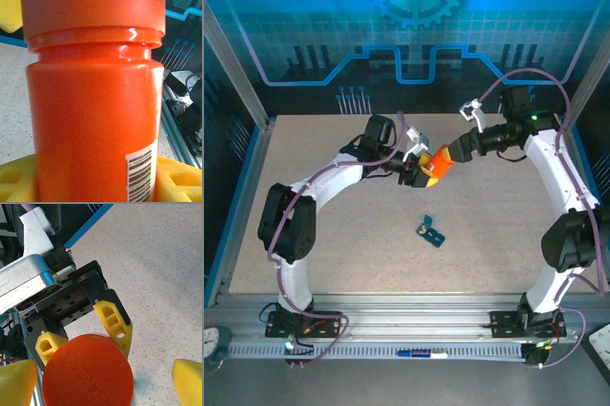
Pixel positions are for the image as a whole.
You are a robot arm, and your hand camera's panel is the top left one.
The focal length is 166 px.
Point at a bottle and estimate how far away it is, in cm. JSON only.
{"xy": [92, 106], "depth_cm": 4.8}
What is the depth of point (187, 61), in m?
0.697
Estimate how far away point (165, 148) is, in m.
0.399
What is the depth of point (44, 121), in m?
0.054
